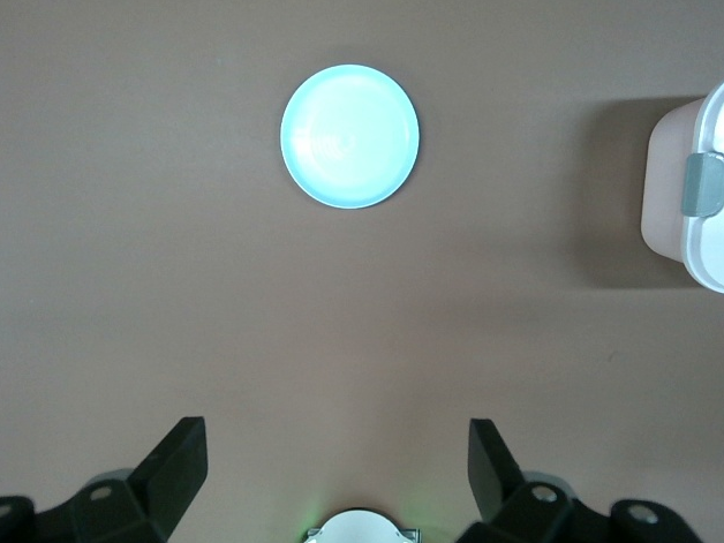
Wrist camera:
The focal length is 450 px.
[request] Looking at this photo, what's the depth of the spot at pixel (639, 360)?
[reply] 25.8 in.
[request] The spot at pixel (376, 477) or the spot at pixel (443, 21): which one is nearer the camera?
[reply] The spot at pixel (443, 21).
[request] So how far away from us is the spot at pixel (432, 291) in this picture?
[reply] 25.6 in.
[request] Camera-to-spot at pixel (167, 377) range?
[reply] 27.6 in.
